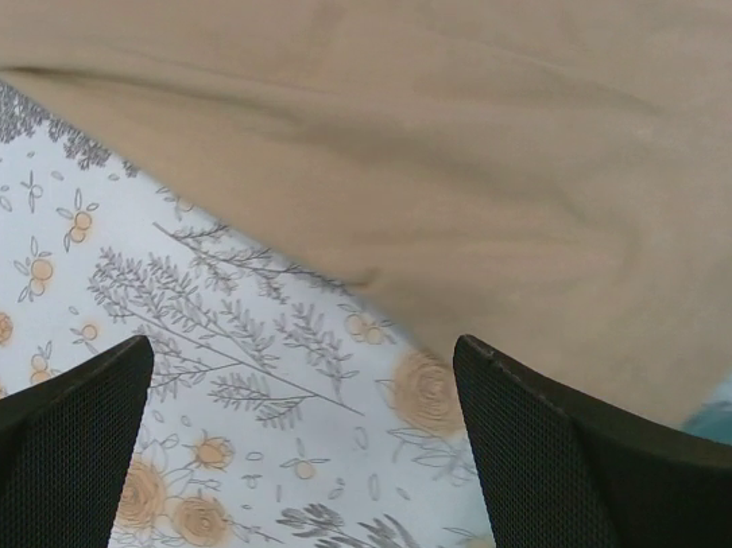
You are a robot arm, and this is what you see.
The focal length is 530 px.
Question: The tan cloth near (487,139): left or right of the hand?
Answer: right

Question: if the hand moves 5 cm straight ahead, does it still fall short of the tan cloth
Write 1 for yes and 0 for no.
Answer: 1

